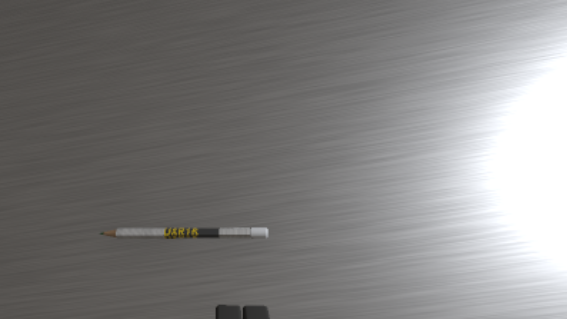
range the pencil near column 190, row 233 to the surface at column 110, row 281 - 7.2 cm.
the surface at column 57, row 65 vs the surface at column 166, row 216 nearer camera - The surface at column 166, row 216.
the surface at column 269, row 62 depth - 37.5 cm.
